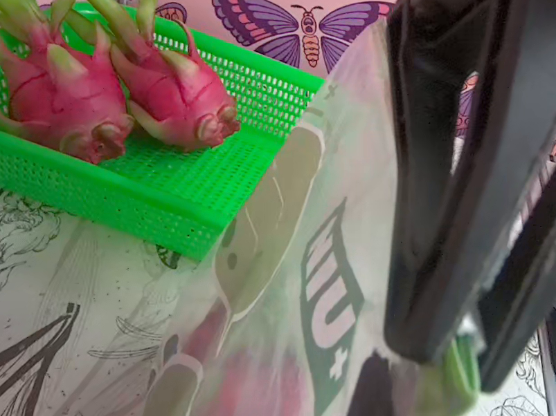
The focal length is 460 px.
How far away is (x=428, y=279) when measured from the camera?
75 millimetres

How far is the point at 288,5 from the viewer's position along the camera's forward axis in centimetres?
73.2

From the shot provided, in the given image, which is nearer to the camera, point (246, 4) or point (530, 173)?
point (530, 173)

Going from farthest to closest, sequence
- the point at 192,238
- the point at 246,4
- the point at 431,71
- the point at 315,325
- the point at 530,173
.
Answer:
the point at 246,4
the point at 192,238
the point at 315,325
the point at 431,71
the point at 530,173

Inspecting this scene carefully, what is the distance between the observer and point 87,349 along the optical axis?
0.428 meters

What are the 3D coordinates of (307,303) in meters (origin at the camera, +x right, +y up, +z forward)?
(0.010, -0.026, 0.150)

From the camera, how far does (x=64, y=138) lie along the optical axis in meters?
0.488

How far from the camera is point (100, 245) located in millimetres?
495

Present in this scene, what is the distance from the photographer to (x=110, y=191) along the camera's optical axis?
429 mm

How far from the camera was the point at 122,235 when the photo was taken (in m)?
0.506

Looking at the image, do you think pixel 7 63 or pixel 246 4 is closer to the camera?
pixel 7 63

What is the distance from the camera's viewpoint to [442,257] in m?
0.073

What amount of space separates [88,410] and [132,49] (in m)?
0.322

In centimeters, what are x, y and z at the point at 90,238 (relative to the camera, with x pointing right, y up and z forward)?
(-16.5, -2.1, 49.9)

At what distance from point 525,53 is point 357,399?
62 millimetres

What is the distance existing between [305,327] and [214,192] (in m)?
0.417

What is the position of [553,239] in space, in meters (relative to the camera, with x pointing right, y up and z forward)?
(0.044, -0.005, 0.070)

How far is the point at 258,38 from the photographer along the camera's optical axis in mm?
786

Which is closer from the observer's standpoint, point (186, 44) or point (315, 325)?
point (315, 325)

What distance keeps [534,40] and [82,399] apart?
1.335 ft

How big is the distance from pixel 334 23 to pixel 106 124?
1.271 ft

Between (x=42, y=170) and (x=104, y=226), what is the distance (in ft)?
0.244

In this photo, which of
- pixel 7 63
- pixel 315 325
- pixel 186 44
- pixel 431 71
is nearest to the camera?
pixel 431 71
